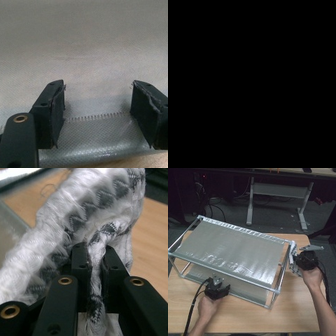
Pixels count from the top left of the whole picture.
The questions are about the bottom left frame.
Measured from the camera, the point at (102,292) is 9 centimeters away.
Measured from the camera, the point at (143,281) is 7 centimeters away.
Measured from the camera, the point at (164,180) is 160 centimeters away.
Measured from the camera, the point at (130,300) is 6 centimeters away.
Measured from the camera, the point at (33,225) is 29 centimeters away.
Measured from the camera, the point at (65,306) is 6 centimeters away.
